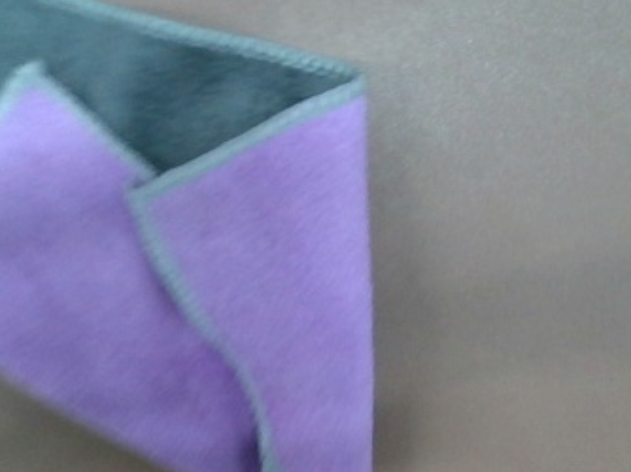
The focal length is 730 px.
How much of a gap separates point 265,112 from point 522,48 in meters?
0.091

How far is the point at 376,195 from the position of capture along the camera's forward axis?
0.267 m

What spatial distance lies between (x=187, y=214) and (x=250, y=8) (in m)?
0.072

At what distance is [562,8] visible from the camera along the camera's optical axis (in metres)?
0.263

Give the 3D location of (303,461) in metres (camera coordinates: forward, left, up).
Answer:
(0.264, 0.005, -0.084)

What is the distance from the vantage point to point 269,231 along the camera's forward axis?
0.256m

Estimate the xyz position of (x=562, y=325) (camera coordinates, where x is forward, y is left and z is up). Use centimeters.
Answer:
(27.7, -9.3, -3.4)

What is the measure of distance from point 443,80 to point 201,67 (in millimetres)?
84

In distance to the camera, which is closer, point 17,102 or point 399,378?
point 17,102

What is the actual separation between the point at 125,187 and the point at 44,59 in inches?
1.99

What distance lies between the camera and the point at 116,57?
0.836 feet

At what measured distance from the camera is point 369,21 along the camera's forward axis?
0.851 feet

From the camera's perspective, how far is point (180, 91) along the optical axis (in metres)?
0.257

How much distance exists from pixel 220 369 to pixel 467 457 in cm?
10.3

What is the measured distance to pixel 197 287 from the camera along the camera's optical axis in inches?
10.26

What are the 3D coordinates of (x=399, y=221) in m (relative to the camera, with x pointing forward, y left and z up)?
(0.268, -0.030, 0.004)

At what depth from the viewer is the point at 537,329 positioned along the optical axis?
0.907ft

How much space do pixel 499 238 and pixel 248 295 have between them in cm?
9.4

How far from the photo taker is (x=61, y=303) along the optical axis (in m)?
0.256
